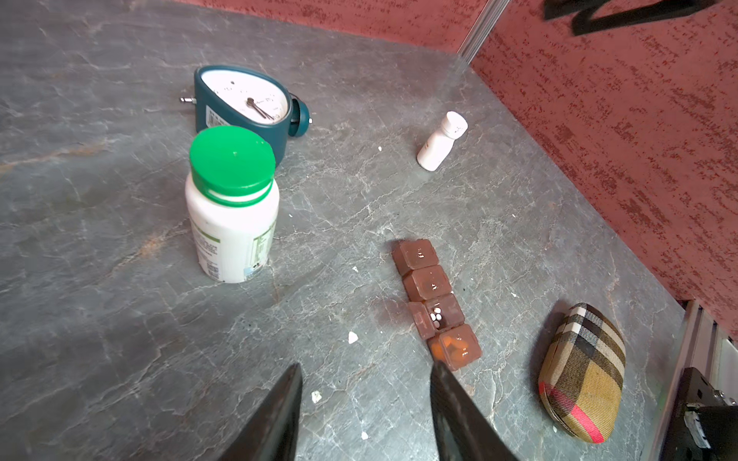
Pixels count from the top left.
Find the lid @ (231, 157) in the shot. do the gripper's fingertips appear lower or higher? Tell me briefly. The gripper's fingertips are lower in the shot.
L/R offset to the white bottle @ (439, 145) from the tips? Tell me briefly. 10.3 cm to the right to line up with the white bottle @ (439, 145).
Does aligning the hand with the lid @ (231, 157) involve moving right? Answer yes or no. No.
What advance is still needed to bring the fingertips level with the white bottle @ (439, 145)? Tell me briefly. It's 29.8 cm.
